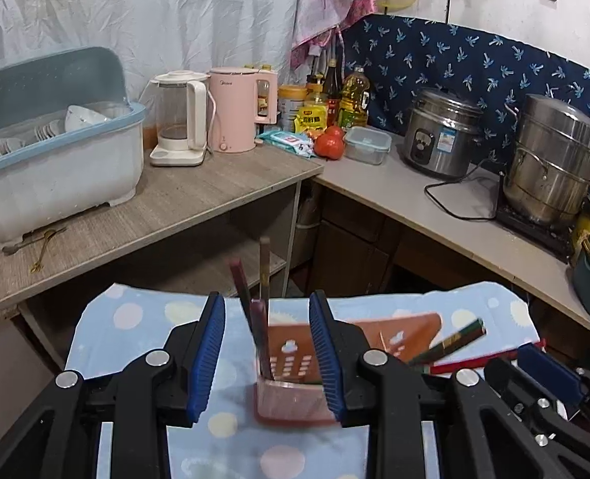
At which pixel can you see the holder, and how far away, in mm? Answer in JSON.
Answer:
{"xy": [295, 389], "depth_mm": 241}

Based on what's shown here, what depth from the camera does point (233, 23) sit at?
32.19 inches

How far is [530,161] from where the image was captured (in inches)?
24.44

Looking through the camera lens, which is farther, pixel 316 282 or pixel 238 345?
pixel 316 282

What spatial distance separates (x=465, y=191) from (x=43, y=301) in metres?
1.161

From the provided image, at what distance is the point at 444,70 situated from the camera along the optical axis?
3.176 ft

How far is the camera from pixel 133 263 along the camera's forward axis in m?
0.904

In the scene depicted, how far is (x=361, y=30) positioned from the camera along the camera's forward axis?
3.606ft

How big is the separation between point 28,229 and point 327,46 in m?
1.229

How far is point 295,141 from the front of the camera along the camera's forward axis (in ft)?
3.045

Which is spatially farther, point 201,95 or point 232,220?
point 232,220

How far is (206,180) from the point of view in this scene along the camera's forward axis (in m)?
0.687

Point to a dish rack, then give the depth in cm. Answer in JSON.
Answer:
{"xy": [52, 171], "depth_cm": 39.5}

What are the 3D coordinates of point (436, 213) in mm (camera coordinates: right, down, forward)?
(364, -60, 741)

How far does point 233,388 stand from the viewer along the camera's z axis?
1.159 ft

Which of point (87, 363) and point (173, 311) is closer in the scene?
point (87, 363)

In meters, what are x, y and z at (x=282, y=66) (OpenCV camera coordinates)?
(-0.036, -0.647, 1.048)

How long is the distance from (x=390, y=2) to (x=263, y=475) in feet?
5.100

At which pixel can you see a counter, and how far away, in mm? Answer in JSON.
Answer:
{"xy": [190, 203], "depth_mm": 601}

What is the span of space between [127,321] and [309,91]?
915mm
